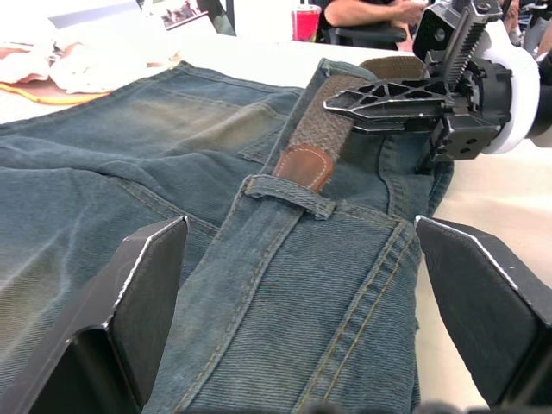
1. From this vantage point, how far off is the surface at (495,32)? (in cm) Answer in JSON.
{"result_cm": 20.8}
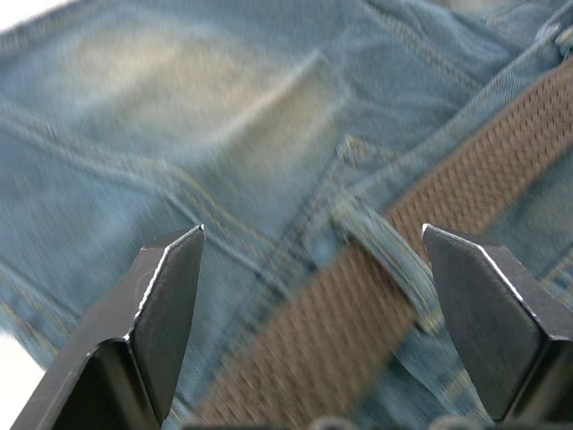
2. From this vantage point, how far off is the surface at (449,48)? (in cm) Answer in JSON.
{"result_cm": 23.1}
